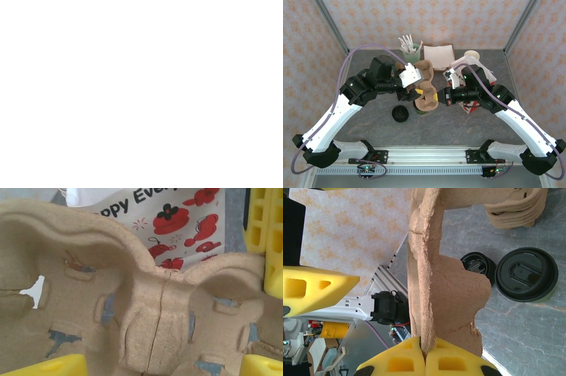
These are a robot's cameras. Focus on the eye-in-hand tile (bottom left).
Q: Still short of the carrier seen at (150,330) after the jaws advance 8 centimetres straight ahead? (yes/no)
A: No.
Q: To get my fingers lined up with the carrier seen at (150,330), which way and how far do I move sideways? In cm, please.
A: 0.6 centimetres left.
